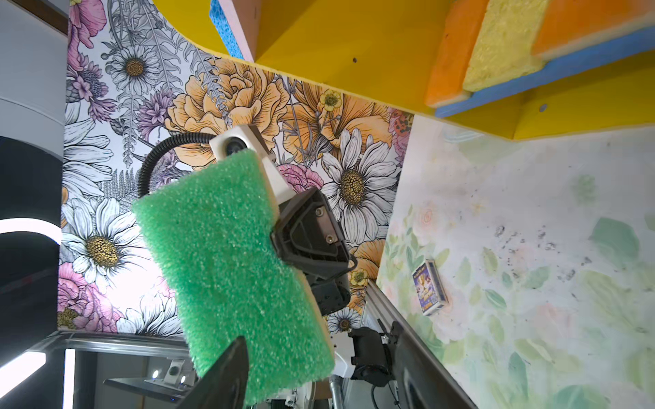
How far is it from the fingertips to the green sponge at <205, 220>? (Unit: cm)
7.9 centimeters
Is the target, the orange sponge at <581, 23>, left or right of where the fingers are?
right
I need the distance between the fingertips and the yellow sponge at <501, 61>. (Unit: cm)
26.6 centimeters
find the forward offset of the orange sponge at <581, 23> from the fingertips along the gripper's axis
(Unit: cm)
12.0 centimeters
Give me the side offset to the blue board at <542, 77>, measured from the fingertips. (Unit: cm)
18.2 centimeters to the right
